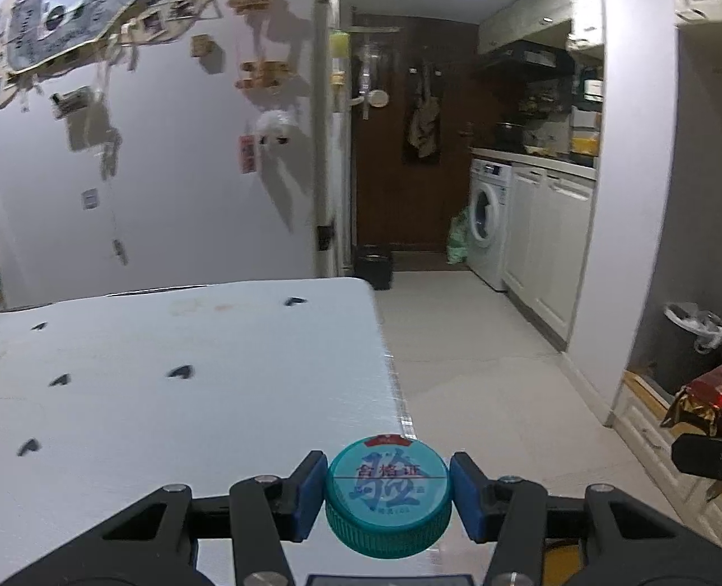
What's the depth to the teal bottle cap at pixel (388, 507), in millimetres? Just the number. 108
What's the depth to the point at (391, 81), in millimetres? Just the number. 2899
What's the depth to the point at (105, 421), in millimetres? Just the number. 318
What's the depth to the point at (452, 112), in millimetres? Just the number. 3012
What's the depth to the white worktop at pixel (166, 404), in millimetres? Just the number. 344
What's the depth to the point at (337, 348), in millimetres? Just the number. 433
